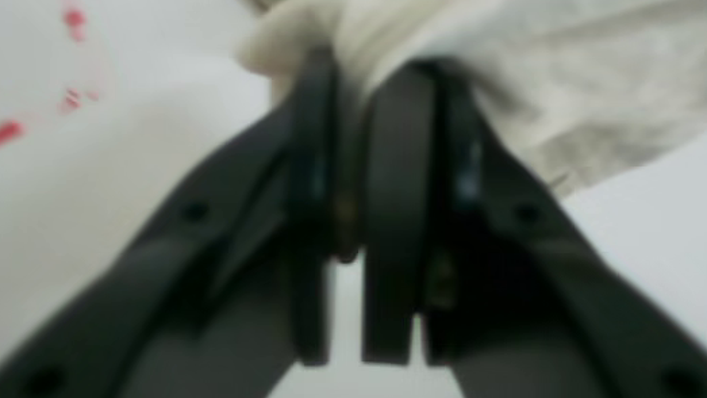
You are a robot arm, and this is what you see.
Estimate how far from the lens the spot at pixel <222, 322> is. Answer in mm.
84 mm.
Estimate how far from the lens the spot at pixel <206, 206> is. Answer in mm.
88 mm.
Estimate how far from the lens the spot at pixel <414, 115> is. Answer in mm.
99 mm.
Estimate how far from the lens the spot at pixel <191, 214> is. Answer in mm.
87 mm.
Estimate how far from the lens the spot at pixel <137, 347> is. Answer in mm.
67 mm.
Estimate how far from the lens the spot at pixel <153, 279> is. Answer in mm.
75 mm.
